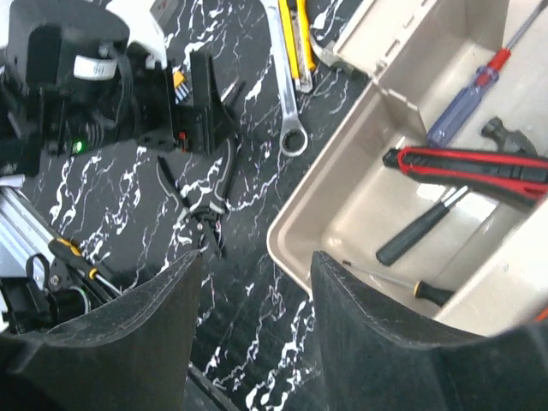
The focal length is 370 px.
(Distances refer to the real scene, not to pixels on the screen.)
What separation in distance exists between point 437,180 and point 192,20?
39.6 cm

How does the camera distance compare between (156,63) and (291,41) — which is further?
(291,41)

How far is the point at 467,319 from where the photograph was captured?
0.23 metres

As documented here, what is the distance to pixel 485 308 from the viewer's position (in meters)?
0.23

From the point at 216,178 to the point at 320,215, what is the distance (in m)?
0.17

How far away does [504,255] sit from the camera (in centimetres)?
22.9

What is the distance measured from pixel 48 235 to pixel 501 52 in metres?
0.69

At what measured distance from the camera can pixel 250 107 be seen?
46.7 cm

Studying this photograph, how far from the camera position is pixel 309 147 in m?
0.43

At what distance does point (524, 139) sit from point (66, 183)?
63.7 centimetres

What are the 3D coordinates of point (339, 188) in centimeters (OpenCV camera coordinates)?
(6.2, -1.6, 36.0)

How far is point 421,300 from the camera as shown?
0.36 metres

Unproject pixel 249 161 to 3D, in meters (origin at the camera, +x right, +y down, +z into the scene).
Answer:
(-0.031, -0.055, 0.462)

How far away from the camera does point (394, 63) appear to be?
287 millimetres

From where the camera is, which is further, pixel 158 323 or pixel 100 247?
pixel 100 247

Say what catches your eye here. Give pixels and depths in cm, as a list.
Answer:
- blue-handled screwdriver (465, 98): 33.8 cm
- black-handled screwdriver (414, 234): 35.7 cm

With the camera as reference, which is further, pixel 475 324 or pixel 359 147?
pixel 359 147

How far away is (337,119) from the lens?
1.367ft
